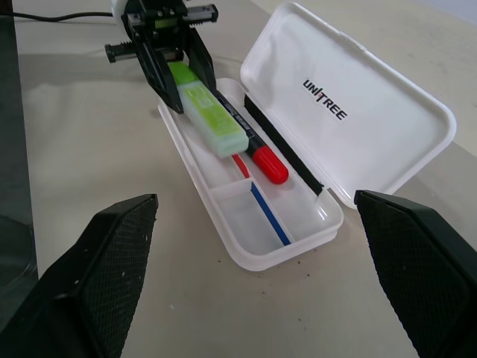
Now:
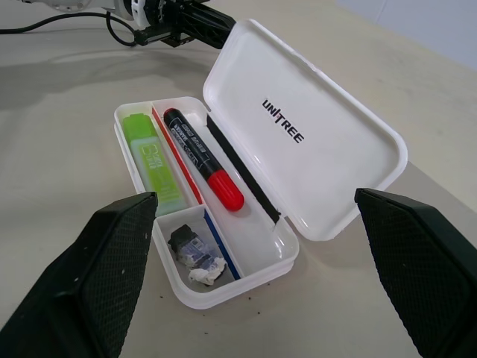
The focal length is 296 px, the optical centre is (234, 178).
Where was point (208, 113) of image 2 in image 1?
[246, 94]
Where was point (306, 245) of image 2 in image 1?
[350, 214]
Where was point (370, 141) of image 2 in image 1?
[416, 115]
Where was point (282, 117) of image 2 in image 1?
[324, 96]
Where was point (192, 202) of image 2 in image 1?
[240, 176]
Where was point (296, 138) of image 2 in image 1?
[338, 115]
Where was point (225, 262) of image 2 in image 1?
[273, 230]
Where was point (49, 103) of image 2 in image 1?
[96, 86]
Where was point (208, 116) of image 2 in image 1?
[246, 97]
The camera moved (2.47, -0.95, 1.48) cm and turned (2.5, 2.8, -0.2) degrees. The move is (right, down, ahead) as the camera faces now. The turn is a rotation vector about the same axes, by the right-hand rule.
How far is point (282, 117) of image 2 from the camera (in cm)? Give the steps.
Match in image 1: (324, 96)
Lens distortion: small
Corrected for the turn = (324, 96) rotated by (-2.5, -2.8, 0.2) degrees = (308, 111)
Shift in x = 308 - 282 = 26 px
Pixels from centre = 308 - 234 = 74 px
Depth = (focal length * move right - pixels from centre * move ahead) / shift = (296 * 2.47 - 74 * 1.48) / 26 = (731.12 - 109.52) / 26 = 621.6 / 26 = 23.9 cm
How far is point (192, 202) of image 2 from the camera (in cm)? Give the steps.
Match in image 1: (240, 176)
Lens distortion: small
Corrected for the turn = (240, 176) rotated by (-2.5, -2.8, 0.2) degrees = (226, 189)
Shift in x = 226 - 192 = 34 px
Pixels from centre = 226 - 234 = -8 px
Depth = (focal length * move right - pixels from centre * move ahead) / shift = (296 * 2.47 - (-8) * 1.48) / 34 = (731.12 - (-11.84)) / 34 = 742.96 / 34 = 21.9 cm
